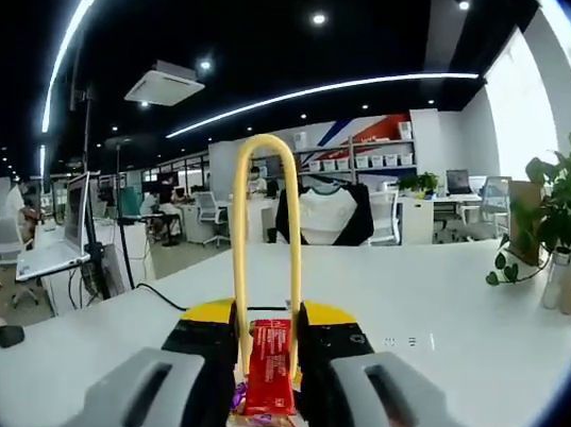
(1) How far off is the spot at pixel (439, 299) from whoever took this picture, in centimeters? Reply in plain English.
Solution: In camera coordinates, the spot at pixel (439, 299) has a depth of 39.9 centimeters.
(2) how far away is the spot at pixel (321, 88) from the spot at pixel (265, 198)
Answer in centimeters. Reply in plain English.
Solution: From the spot at pixel (265, 198) to the spot at pixel (321, 88) it is 239.7 centimeters.
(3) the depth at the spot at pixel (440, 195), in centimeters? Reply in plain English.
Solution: The distance from the camera to the spot at pixel (440, 195) is 232.3 centimeters.
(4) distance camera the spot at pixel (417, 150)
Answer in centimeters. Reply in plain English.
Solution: The spot at pixel (417, 150) sits 391.6 centimeters from the camera.
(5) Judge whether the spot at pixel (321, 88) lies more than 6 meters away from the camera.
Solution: nope
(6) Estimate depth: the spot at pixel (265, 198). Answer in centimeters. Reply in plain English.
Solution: The spot at pixel (265, 198) sits 453.9 centimeters from the camera.
